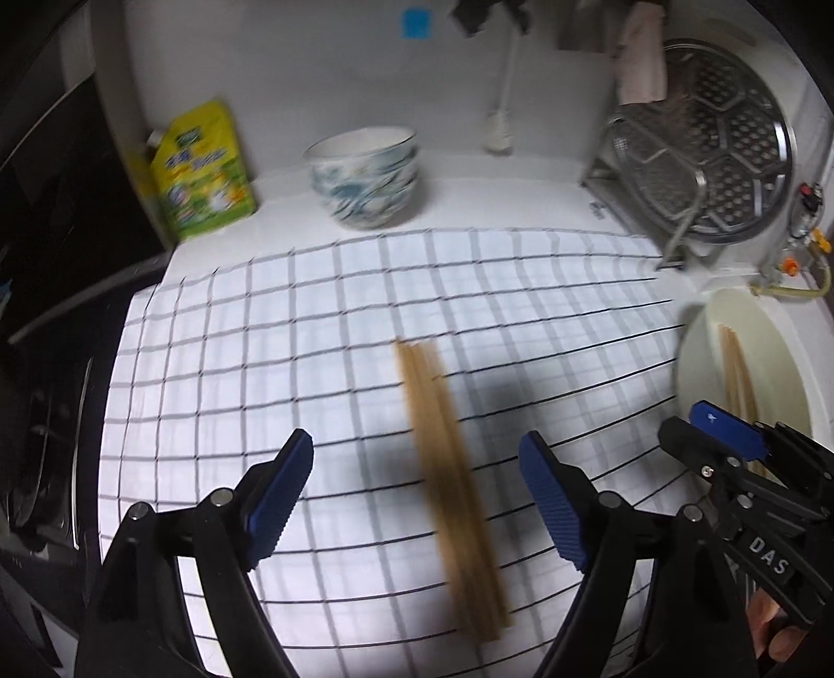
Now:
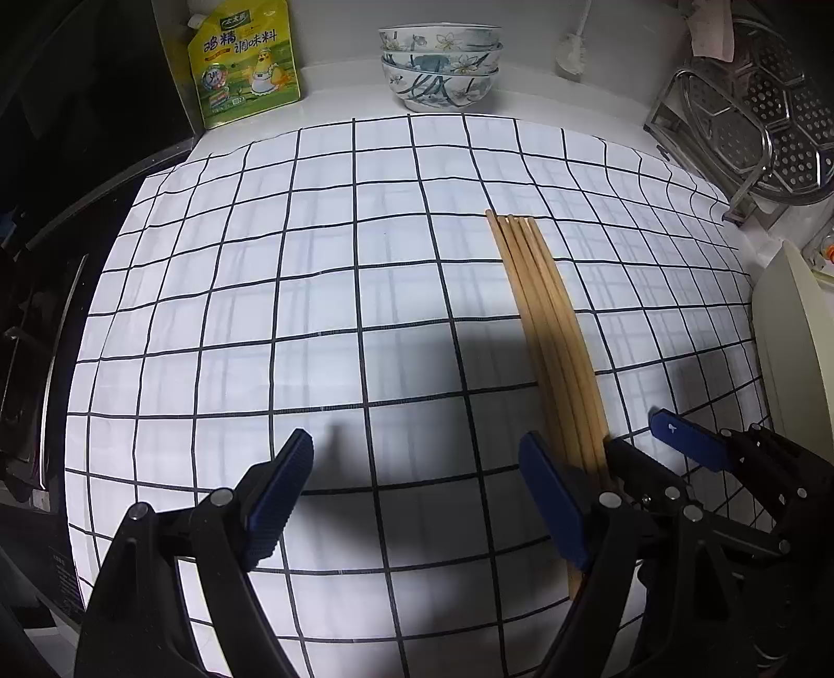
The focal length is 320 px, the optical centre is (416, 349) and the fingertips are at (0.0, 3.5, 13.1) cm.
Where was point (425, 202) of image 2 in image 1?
[346, 335]
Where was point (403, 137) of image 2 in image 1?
[330, 268]
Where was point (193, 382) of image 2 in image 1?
[194, 481]
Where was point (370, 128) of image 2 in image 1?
[305, 260]
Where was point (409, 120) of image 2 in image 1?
[335, 249]
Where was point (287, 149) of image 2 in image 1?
[242, 284]
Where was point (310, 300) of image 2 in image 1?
[266, 425]
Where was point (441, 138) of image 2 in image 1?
[361, 265]
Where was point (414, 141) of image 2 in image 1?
[339, 271]
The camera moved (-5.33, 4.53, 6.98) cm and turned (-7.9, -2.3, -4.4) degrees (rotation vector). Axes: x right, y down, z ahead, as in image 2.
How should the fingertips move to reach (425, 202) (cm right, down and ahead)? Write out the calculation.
Match in image 1: (346, 335)
Lens distortion: too large to triangulate
Depth ≈ 19.8 cm
Right of the camera ≈ 0.6 cm
Down from the camera ≈ -9.9 cm
From the fingertips = (right, down, depth) − fingertips = (0.6, -9.9, 19.8) − (0.0, 3.5, 13.1) = (0.6, -13.4, 6.7) cm
Would closing now pinch that exact spot? no
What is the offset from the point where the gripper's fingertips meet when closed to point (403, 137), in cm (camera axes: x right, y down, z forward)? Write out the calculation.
Match in image 1: (330, 268)
Lens distortion: too large to triangulate
Depth ≈ 21.5 cm
Right of the camera ≈ -1.0 cm
Down from the camera ≈ -17.0 cm
From the fingertips = (right, down, depth) − fingertips = (-1.0, -17.0, 21.5) − (0.0, 3.5, 13.1) = (-1.0, -20.5, 8.4) cm
Would closing now pinch that exact spot? no
